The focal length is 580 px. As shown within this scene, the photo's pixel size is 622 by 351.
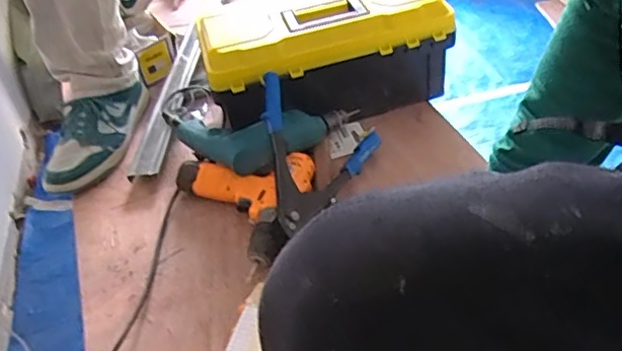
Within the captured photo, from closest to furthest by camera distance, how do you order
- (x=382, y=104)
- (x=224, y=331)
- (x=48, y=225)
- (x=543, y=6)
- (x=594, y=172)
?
(x=594, y=172)
(x=224, y=331)
(x=382, y=104)
(x=48, y=225)
(x=543, y=6)

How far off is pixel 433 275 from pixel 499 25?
94.12 inches

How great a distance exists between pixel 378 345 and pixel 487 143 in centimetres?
178.1

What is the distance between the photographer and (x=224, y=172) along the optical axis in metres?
0.875

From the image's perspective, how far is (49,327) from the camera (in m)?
1.626

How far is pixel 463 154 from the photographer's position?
89.2 centimetres

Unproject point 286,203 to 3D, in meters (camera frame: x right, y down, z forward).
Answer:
(-0.031, 0.035, 0.784)

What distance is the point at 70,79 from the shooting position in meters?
0.969

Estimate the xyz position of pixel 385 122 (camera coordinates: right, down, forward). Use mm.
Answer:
(126, -90, 971)

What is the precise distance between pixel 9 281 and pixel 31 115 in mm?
734

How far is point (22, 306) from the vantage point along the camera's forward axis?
167.7 cm

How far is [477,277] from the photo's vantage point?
0.282 metres

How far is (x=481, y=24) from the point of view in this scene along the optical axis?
247.1 cm

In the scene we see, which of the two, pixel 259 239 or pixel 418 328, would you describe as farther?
pixel 259 239

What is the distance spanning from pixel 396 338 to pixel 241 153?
23.57 inches

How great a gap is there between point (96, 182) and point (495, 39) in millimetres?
1883

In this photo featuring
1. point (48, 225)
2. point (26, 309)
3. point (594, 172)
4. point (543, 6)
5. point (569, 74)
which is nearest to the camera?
point (594, 172)

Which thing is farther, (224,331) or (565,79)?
(224,331)

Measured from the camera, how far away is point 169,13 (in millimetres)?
1370

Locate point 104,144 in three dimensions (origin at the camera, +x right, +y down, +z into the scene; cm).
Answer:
(-33.4, -5.3, 97.5)

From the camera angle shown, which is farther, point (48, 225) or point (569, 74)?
point (48, 225)

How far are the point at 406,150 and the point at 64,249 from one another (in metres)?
1.324

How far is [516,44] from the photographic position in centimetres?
230.1
